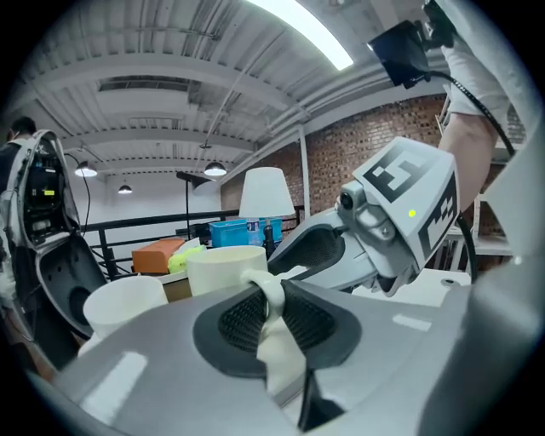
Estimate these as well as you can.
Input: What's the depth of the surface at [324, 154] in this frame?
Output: 203 cm
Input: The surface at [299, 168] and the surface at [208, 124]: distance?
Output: 236 cm
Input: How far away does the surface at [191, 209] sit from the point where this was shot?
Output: 457 cm
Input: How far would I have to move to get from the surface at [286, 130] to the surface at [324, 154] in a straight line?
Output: 110 cm
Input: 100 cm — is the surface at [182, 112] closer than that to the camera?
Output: No
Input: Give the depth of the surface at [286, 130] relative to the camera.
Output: 250 cm
